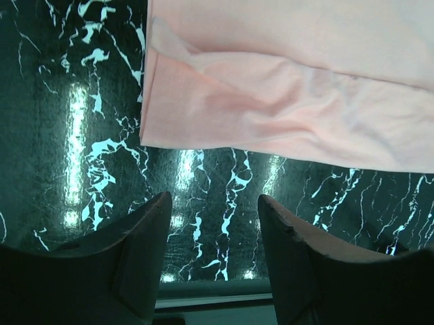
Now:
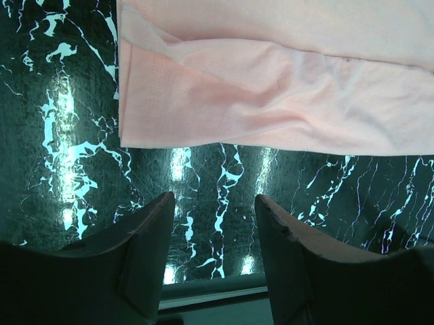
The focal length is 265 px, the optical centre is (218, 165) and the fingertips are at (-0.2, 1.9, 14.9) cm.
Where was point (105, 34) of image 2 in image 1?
[134, 43]
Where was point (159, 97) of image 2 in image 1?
[178, 101]
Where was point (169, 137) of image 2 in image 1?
[185, 139]
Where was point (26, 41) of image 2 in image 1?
[65, 46]
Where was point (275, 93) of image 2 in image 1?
[285, 105]
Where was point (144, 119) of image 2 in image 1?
[163, 121]
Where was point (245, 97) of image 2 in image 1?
[257, 107]
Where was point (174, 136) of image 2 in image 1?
[190, 138]
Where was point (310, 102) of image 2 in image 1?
[318, 115]
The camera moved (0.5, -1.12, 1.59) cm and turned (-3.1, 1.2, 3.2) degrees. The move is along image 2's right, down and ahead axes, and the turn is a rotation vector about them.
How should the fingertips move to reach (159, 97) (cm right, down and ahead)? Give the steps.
Same point in image 1: (178, 101)
Lens distortion: small
With the camera's turn undone = (178, 101) rotated by (3.1, -1.2, -3.2) degrees = (168, 88)
Shift in x = 168 - 159 = 9 px, too small to triangulate
Estimated depth: about 21.8 cm
Right of the camera = (x - centre x) * depth / focal length = (159 - 218) * 21.8 / 265 = -4.9 cm
Down from the camera = (y - centre y) * depth / focal length = (97 - 165) * 21.8 / 265 = -5.6 cm
From the fingertips = (right, down, depth) - fingertips = (-4.9, -5.6, 21.8) - (-0.2, 1.9, 14.9) = (-4.7, -7.5, 6.9) cm
Is that point where the fingertips would close? no
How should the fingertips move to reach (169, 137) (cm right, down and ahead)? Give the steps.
Same point in image 1: (185, 139)
Lens distortion: small, but the point shifts too little to triangulate reliably
Estimated depth: about 22.1 cm
Right of the camera = (x - centre x) * depth / focal length = (169 - 218) * 22.1 / 265 = -4.1 cm
Down from the camera = (y - centre y) * depth / focal length = (137 - 165) * 22.1 / 265 = -2.3 cm
From the fingertips = (right, down, depth) - fingertips = (-4.1, -2.3, 22.1) - (-0.2, 1.9, 14.9) = (-3.9, -4.2, 7.2) cm
Is that point where the fingertips would close? no
